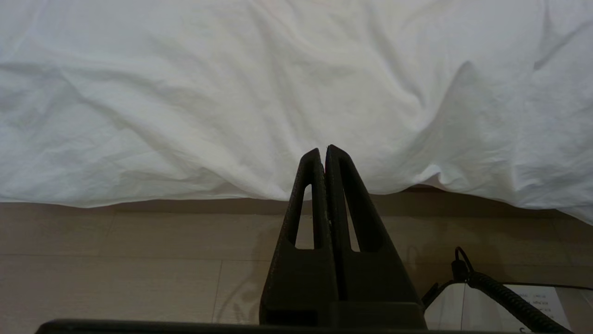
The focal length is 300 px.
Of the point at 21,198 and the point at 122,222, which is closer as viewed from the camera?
the point at 21,198

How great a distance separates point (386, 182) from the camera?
1.236 feet

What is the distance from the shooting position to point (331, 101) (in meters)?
0.337

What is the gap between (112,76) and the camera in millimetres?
342

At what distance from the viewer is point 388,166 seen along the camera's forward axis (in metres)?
0.359

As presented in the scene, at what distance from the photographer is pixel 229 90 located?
0.347 meters

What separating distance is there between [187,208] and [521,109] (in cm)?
78.9

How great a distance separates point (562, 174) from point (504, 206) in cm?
54.0

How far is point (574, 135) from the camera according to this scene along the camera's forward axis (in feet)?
1.135

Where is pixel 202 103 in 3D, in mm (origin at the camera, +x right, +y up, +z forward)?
(-110, 79, 349)

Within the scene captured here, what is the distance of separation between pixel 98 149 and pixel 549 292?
700 mm

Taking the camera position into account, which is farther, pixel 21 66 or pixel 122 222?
pixel 122 222

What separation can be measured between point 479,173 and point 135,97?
42.4 cm

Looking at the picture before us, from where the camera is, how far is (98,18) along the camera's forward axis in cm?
34.5

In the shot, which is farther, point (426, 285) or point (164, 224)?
point (164, 224)

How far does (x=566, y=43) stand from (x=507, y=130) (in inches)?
4.12

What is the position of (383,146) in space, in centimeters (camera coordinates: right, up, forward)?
(9.8, 2.9, 34.6)

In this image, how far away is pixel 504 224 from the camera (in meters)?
0.808

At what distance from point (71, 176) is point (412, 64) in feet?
1.443

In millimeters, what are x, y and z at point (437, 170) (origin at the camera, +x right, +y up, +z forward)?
(175, 1, 380)

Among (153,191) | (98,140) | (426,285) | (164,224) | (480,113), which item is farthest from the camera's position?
(164,224)

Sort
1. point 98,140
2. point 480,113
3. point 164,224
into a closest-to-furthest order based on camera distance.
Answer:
point 480,113
point 98,140
point 164,224

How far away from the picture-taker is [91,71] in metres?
0.342
